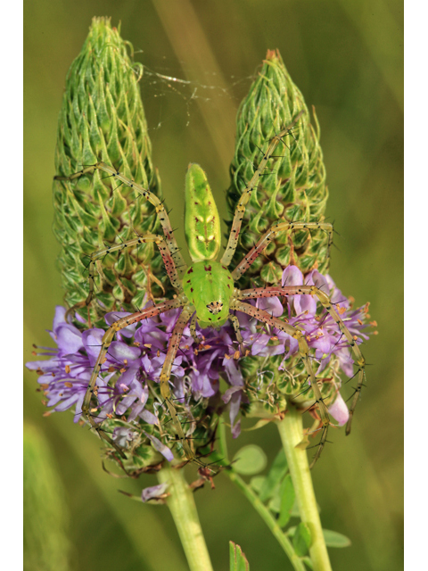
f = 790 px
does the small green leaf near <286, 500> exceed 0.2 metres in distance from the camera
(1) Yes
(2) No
2
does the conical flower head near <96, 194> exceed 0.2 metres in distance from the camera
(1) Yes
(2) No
2
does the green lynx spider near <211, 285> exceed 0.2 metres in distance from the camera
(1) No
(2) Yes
1
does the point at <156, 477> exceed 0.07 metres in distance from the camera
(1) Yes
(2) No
1
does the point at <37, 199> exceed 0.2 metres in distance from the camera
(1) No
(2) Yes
1
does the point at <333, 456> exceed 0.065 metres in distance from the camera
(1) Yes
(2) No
1
